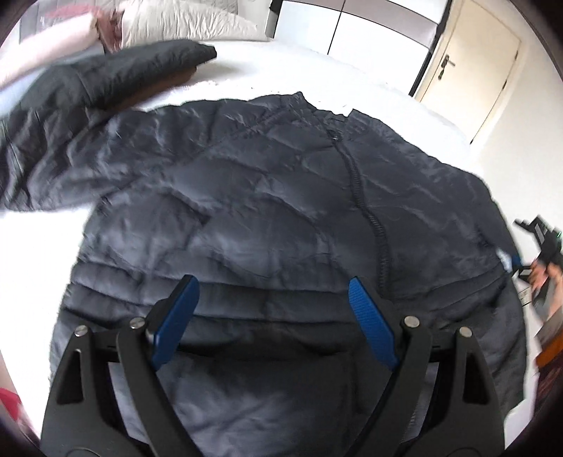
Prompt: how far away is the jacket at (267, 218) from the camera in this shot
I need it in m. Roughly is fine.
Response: Around 0.18 m

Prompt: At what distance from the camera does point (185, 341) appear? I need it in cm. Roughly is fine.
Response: Around 12 cm

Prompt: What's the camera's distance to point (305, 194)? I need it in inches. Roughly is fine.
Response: Around 8 in

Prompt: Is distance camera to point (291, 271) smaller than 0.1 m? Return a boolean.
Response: False

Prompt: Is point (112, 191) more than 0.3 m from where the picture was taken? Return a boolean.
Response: False

